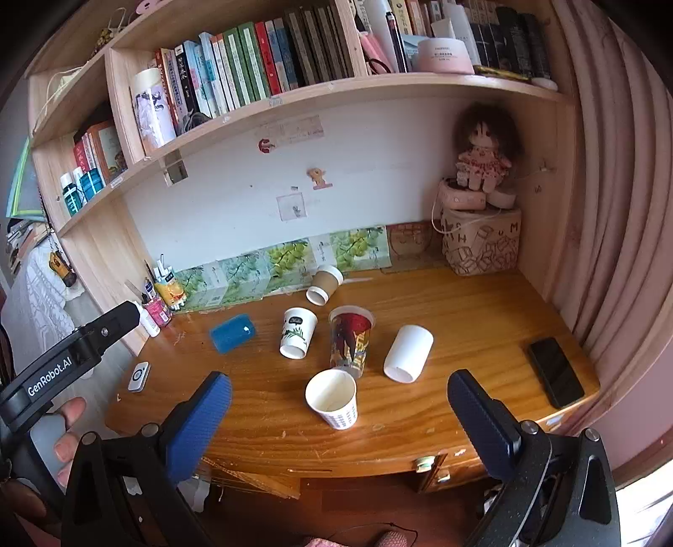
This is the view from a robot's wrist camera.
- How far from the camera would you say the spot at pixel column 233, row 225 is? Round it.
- 68 centimeters
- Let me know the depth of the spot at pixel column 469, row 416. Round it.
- 9 centimeters
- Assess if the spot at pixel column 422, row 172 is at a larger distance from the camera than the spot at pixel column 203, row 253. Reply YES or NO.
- NO
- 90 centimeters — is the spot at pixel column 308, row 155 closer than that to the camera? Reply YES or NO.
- YES
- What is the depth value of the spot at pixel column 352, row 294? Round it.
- 65 centimeters
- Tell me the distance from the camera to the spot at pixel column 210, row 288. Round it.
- 82 centimeters
